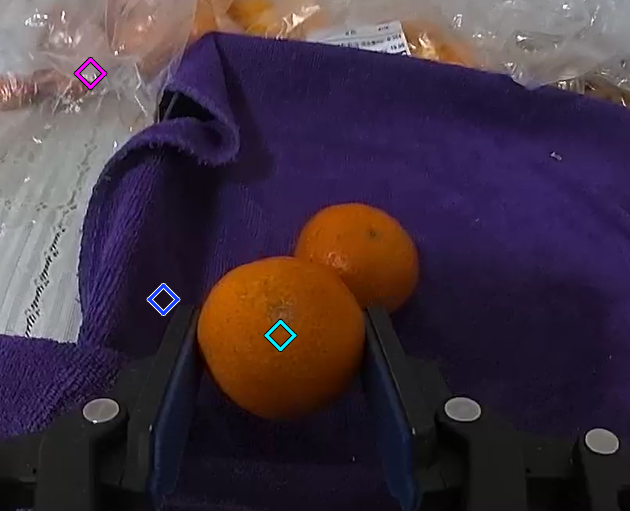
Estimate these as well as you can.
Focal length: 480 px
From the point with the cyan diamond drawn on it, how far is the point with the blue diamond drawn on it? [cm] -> The direct distance between the point with the cyan diamond drawn on it and the point with the blue diamond drawn on it works out to 5.4 centimetres.
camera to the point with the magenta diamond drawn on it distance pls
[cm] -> From where the picture was taken, the point with the magenta diamond drawn on it is about 19.9 centimetres away.
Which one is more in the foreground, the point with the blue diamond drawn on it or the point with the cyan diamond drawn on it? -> Of the point with the blue diamond drawn on it and the point with the cyan diamond drawn on it, the camera is closer to the point with the cyan diamond drawn on it.
